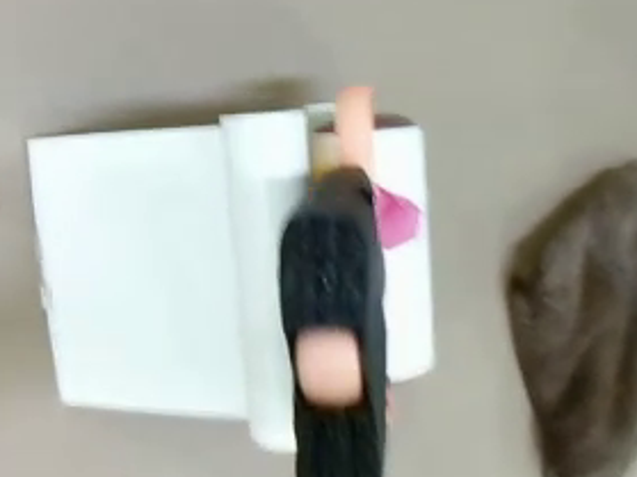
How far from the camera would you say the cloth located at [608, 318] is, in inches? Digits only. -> 18
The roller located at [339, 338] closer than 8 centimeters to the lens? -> No.
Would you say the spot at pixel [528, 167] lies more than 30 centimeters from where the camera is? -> Yes.
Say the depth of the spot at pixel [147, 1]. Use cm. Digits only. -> 31
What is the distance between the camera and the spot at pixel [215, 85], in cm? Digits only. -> 34
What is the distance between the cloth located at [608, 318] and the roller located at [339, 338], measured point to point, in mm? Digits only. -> 323
